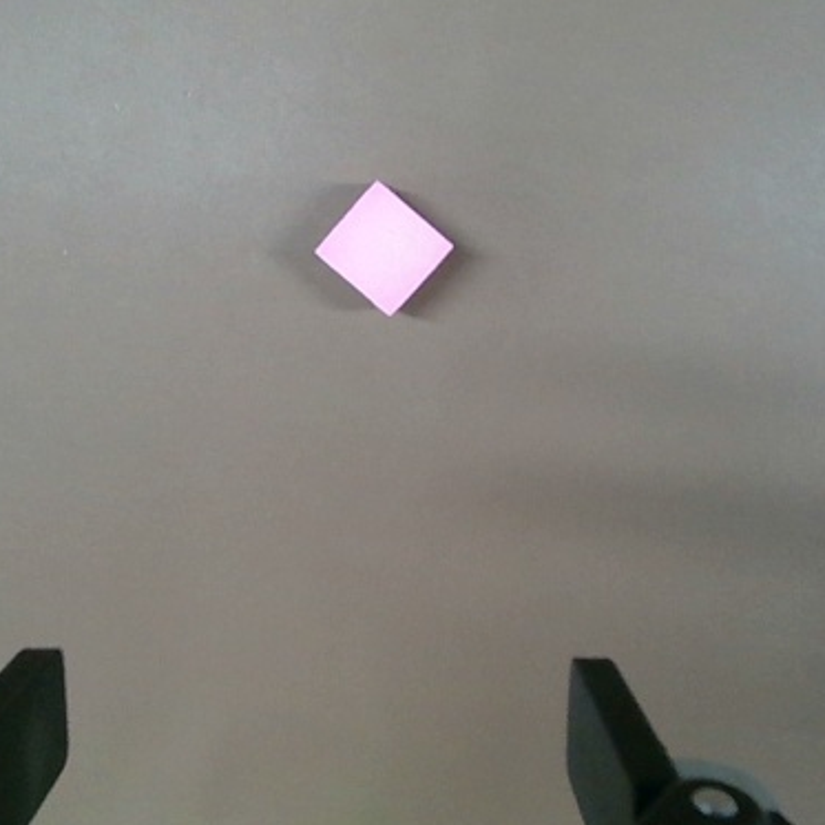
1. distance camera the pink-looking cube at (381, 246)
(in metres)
The camera is 0.53 m from the pink-looking cube at (381, 246).
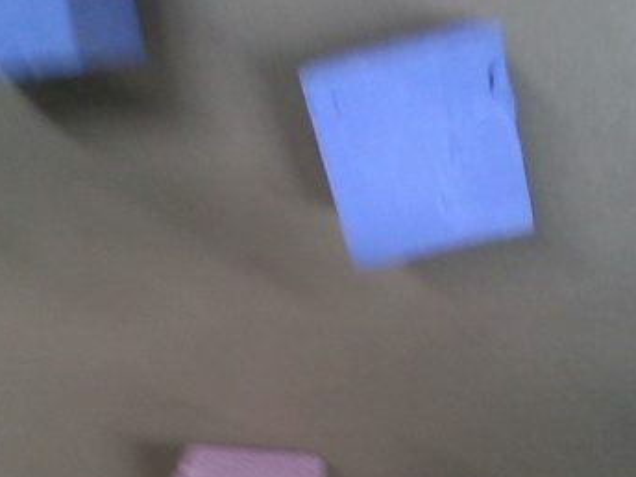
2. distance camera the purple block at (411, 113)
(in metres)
The camera is 0.21 m from the purple block at (411, 113).
